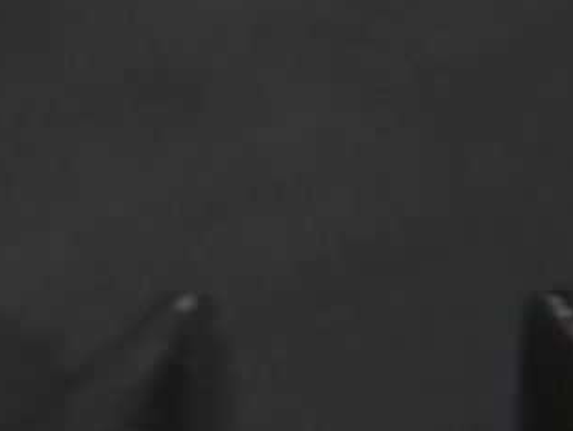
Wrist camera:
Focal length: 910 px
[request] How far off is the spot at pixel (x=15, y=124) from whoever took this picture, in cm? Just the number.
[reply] 28.8
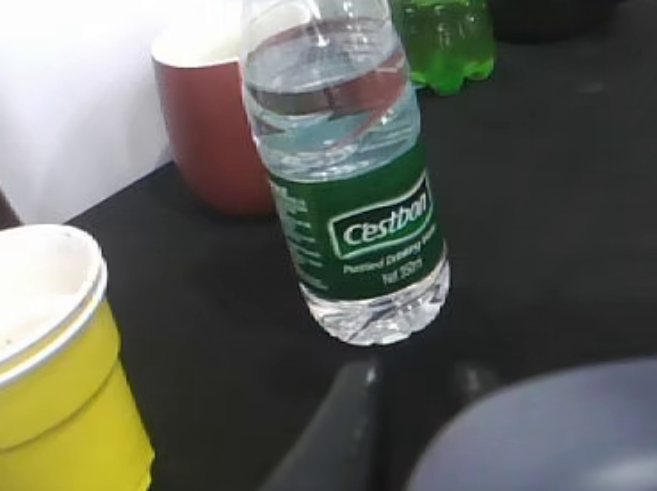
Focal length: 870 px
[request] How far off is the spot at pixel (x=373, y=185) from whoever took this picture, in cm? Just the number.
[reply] 27.9
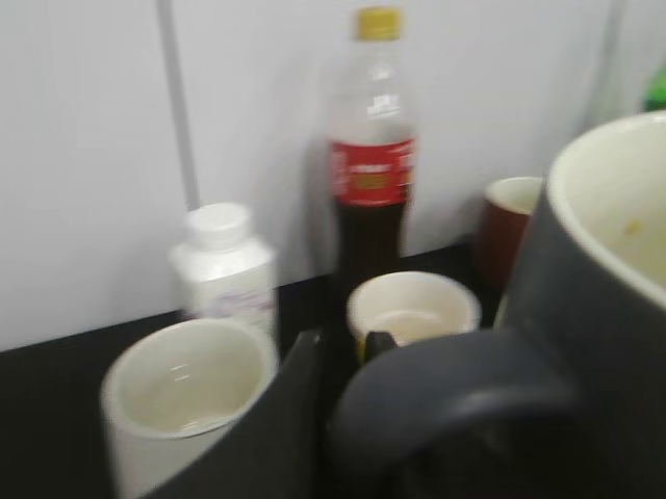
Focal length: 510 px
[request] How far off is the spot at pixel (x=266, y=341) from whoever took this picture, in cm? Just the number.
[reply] 26.9
